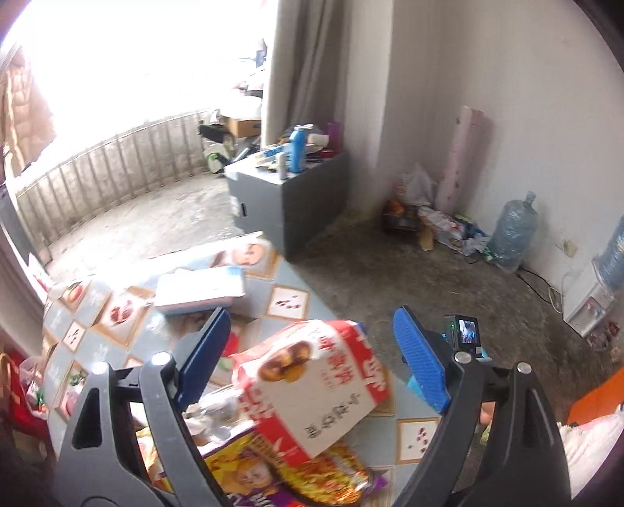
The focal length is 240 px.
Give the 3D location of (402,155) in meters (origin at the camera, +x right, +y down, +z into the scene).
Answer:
(0.527, -0.564, 1.289)

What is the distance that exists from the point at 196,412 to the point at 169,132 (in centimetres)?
209.2

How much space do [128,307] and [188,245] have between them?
3.015ft

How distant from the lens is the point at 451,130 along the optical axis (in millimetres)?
1226

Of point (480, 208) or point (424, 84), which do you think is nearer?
point (424, 84)

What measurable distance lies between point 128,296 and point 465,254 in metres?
1.473

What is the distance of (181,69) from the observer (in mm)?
1290

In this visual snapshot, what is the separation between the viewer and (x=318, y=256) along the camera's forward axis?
1156mm

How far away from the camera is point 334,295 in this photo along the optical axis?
98.2 cm

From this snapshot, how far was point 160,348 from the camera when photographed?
299 millimetres

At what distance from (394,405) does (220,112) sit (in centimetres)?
166.4

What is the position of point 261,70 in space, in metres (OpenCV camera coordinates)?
(-0.352, -1.182, 1.233)

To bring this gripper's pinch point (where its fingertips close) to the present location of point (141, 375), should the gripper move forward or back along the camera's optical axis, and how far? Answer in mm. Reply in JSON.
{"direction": "back", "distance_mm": 75}

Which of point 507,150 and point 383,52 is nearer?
point 383,52

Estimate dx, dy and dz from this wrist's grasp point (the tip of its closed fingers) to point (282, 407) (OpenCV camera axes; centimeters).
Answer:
(-3.1, 12.4, 7.1)

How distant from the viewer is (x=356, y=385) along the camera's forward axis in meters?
0.249

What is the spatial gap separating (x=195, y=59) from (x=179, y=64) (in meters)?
0.140

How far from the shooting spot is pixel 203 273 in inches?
14.95

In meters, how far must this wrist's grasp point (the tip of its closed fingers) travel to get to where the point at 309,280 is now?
0.913

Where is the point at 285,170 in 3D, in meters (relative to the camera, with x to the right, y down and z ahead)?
(-0.110, -0.302, 0.883)

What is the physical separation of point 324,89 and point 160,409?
1456mm

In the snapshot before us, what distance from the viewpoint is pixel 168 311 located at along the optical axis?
0.337 metres

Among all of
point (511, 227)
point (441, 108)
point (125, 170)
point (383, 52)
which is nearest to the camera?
point (383, 52)

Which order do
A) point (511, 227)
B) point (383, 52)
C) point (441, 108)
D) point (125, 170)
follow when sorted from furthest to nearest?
point (125, 170) > point (441, 108) > point (511, 227) > point (383, 52)

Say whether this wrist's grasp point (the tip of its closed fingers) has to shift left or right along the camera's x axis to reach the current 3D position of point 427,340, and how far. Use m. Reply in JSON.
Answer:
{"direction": "right", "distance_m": 0.044}

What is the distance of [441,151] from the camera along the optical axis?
1.340 m

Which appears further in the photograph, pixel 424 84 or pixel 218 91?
pixel 218 91
